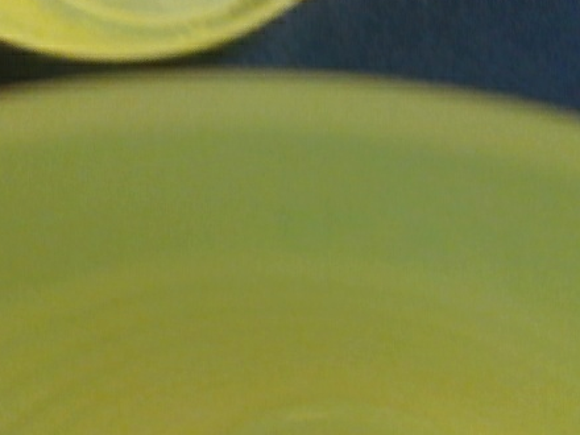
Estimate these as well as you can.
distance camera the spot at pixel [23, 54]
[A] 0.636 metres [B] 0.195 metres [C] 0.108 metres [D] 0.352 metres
B
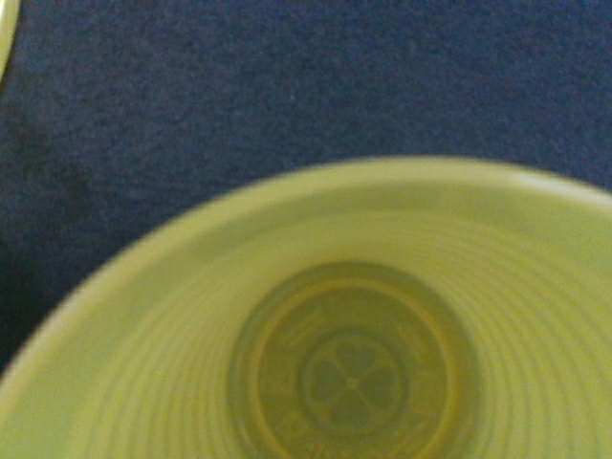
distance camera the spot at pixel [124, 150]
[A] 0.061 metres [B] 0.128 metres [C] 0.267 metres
B
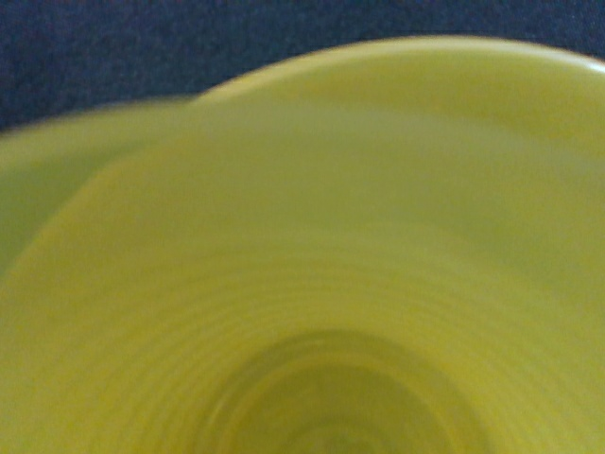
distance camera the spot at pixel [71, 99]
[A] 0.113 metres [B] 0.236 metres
A
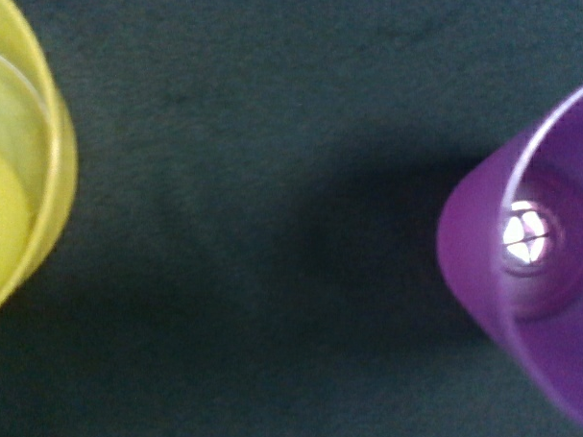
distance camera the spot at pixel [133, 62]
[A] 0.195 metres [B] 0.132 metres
A
